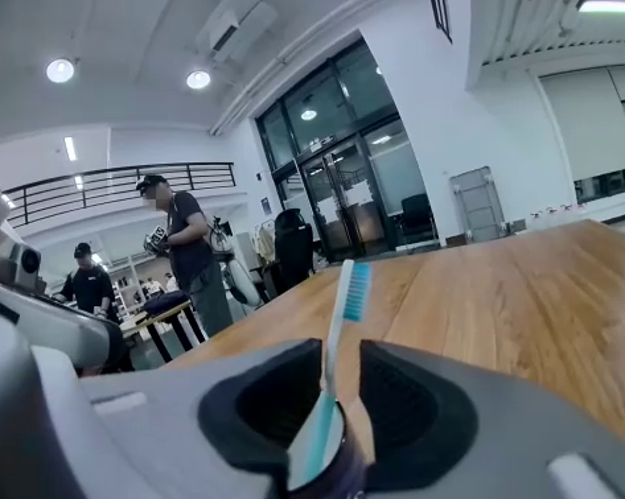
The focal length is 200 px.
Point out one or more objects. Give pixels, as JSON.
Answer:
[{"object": "cup", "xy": [324, 474]}, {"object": "toothbrush", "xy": [342, 288]}]

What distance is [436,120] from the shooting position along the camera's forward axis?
8.050ft

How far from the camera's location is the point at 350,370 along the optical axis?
250mm

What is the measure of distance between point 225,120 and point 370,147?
4198 millimetres

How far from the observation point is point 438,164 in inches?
105.31

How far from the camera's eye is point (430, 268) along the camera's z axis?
0.466 metres

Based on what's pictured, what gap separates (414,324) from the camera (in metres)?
0.287

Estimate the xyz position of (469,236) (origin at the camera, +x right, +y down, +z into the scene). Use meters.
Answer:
(2.452, -0.181, 2.536)

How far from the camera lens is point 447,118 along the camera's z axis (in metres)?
2.334

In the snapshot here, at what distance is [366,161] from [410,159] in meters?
0.874

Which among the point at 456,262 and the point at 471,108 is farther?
the point at 471,108

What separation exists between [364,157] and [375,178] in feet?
1.626

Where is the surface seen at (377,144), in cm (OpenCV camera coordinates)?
(124.4, -208.9, 348.3)

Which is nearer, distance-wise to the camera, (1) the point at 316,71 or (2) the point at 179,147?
(1) the point at 316,71

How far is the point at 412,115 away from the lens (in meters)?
2.659

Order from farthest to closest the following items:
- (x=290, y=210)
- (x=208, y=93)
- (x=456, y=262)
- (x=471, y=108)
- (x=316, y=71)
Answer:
(x=208, y=93) → (x=316, y=71) → (x=471, y=108) → (x=290, y=210) → (x=456, y=262)

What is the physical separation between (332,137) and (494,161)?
3135mm

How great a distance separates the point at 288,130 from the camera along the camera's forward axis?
4.524 meters
